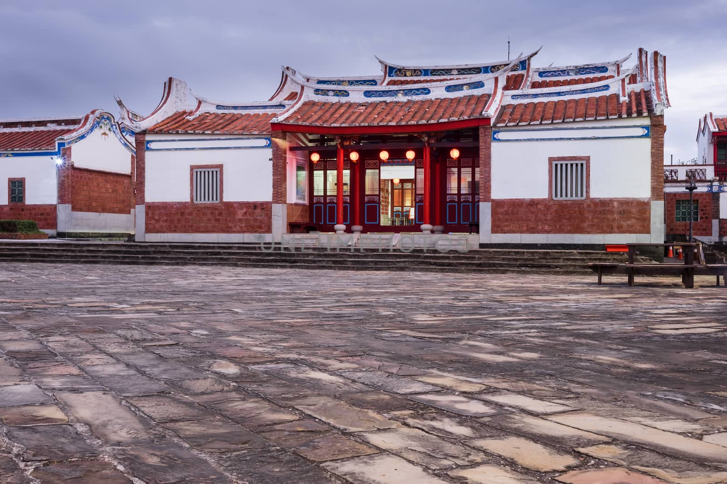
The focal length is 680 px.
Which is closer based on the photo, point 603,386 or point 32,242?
point 603,386

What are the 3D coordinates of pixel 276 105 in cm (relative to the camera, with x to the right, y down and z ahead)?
(-272, -428, 2120)

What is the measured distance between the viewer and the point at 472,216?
65.9 ft

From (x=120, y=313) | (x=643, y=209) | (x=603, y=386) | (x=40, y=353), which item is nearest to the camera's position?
(x=603, y=386)

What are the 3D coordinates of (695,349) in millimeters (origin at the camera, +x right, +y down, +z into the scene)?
(2406, 777, 4922)

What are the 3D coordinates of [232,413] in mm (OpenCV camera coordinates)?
(-590, 775, 3055)

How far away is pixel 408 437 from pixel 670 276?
13.2 m

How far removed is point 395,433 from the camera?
109 inches

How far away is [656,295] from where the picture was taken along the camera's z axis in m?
9.43

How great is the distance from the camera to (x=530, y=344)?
5094 mm

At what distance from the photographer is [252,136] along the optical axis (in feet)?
64.3

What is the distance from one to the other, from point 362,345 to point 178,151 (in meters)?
16.4

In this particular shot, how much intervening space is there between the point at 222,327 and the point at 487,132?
43.4 feet

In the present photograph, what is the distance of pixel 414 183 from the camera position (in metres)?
21.1

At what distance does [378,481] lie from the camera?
2.24m

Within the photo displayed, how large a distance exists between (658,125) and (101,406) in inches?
635

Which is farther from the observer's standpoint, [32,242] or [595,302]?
[32,242]

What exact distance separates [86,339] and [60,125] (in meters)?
25.9

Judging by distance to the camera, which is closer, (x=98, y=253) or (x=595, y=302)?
(x=595, y=302)

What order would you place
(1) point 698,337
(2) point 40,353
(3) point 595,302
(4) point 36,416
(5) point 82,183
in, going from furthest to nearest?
(5) point 82,183 > (3) point 595,302 > (1) point 698,337 > (2) point 40,353 > (4) point 36,416

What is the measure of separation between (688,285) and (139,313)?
8.44m

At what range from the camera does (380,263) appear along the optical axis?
52.4 ft

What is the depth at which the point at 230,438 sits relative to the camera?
2693 millimetres
